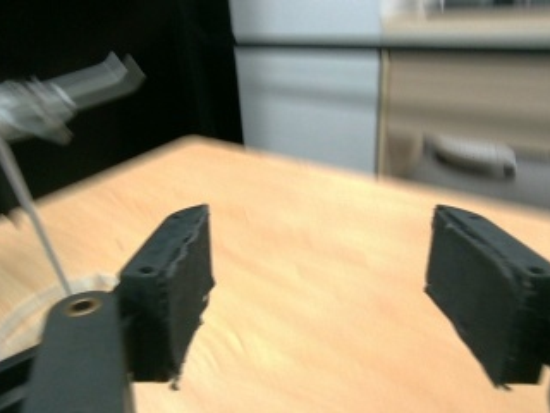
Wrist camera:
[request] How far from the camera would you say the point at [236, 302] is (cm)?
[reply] 36.4 cm
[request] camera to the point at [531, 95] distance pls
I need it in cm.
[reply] 117.8 cm
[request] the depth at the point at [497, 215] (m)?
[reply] 0.449 m
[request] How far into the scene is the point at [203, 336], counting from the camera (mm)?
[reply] 329 mm
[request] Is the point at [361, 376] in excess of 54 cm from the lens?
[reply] no
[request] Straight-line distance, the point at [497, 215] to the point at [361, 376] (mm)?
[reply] 292 mm
